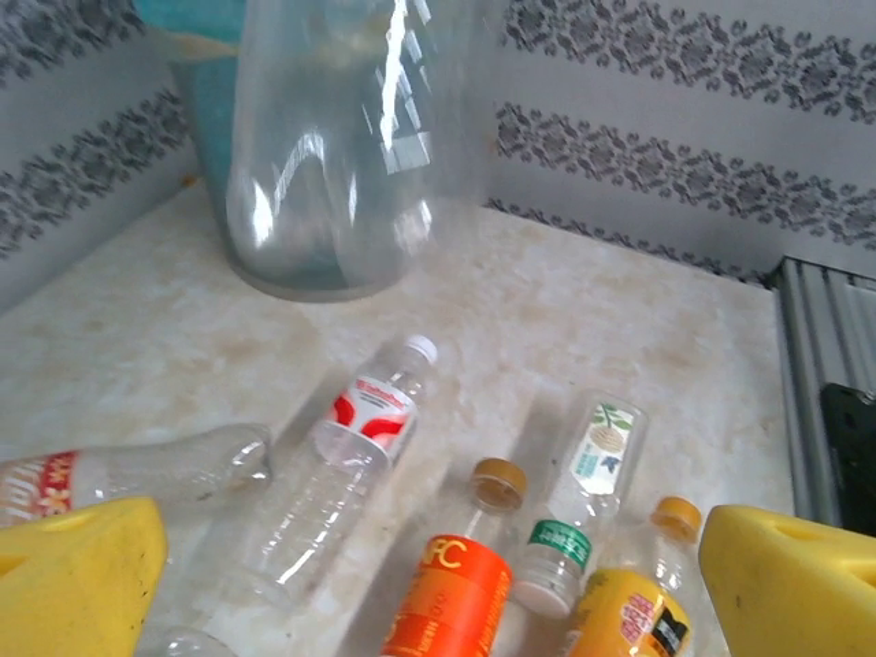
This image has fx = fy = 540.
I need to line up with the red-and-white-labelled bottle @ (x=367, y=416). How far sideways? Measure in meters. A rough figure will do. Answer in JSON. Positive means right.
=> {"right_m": -0.05}
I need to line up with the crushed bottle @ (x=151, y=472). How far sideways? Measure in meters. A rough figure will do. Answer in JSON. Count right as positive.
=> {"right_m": -0.19}
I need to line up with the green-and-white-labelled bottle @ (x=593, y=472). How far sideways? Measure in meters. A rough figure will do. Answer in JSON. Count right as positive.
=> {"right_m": 0.11}
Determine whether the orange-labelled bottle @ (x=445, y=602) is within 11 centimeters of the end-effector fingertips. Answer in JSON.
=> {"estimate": false}
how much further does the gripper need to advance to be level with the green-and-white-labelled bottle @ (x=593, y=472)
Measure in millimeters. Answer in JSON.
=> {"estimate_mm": 218}
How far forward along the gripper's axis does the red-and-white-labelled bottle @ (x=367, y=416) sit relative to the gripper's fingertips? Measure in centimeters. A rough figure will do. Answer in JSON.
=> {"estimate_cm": 24}
